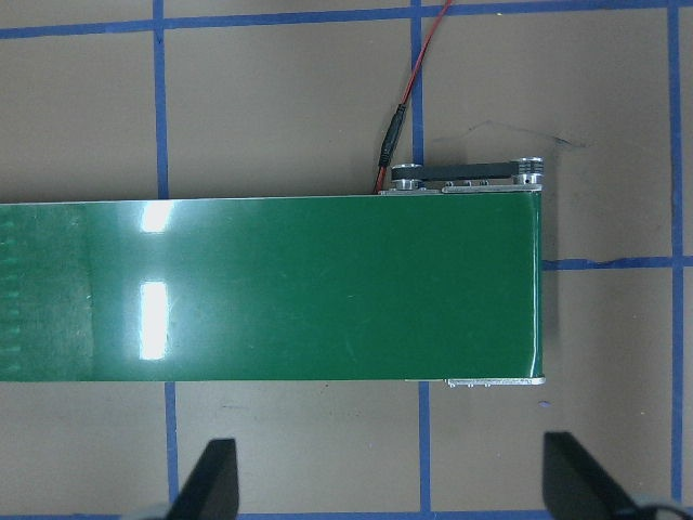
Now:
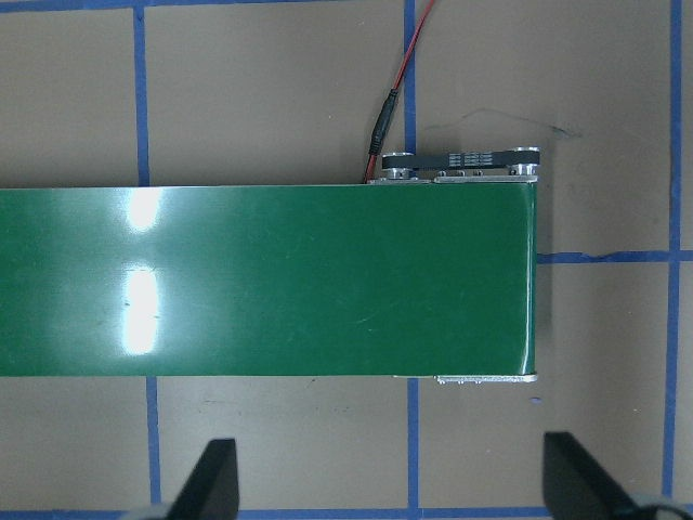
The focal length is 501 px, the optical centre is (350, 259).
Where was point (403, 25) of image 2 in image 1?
[410, 43]
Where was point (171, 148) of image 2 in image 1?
[189, 163]
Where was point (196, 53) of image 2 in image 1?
[213, 72]
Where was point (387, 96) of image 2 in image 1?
[395, 111]
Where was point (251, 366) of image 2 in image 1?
[267, 371]
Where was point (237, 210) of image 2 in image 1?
[253, 221]
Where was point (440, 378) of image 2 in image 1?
[450, 381]
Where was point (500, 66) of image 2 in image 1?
[504, 80]
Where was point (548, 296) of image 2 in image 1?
[554, 302]
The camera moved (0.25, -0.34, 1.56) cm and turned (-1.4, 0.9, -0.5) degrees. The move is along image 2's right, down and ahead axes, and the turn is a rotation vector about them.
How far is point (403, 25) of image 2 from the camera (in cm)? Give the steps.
Same point in image 1: (410, 43)
Lens distortion: small
Without the rotation = (410, 43) rotated by (1.4, -0.9, 0.5) degrees = (405, 29)
Parallax in y = 29 - 25 = 4 px, too small to triangulate
Estimated depth ≈ 43.8 cm
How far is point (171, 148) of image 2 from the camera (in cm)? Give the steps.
Same point in image 1: (189, 163)
Lens distortion: small
Without the rotation = (189, 163) rotated by (1.4, -0.9, 0.5) degrees = (180, 148)
Parallax in x = 180 - 171 = 9 px, too small to triangulate
Estimated depth ≈ 44.9 cm
